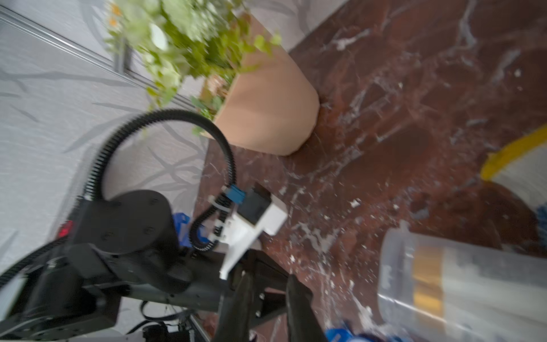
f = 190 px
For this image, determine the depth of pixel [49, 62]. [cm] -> approx. 64.0 centimetres
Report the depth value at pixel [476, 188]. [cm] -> approx. 18.5 centimetres
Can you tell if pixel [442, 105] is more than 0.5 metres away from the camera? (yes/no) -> no
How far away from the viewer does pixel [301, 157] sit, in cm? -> approx. 38.9 centimetres
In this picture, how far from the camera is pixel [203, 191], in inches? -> approx. 30.8 inches
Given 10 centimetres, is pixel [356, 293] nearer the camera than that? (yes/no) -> no
